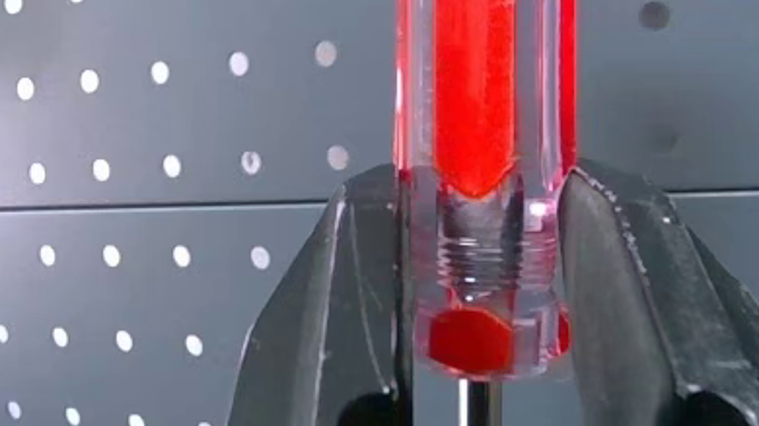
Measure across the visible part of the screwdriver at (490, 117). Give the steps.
True size ≈ 2.4 cm
Edges: (395, 117), (574, 118)
Size in the image = sqrt((574 - 395)^2 + (118 - 117)^2) = 179 px
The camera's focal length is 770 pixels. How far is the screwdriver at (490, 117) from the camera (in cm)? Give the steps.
Depth = focal length * true size / size in the image = 770 * 2.4 / 179 = 10.3 cm
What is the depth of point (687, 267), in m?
0.074
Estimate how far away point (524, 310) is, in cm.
10.0
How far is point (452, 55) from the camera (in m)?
0.099
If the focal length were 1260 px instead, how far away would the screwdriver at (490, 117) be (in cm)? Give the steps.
Depth = focal length * true size / size in the image = 1260 * 2.4 / 179 = 16.9 cm
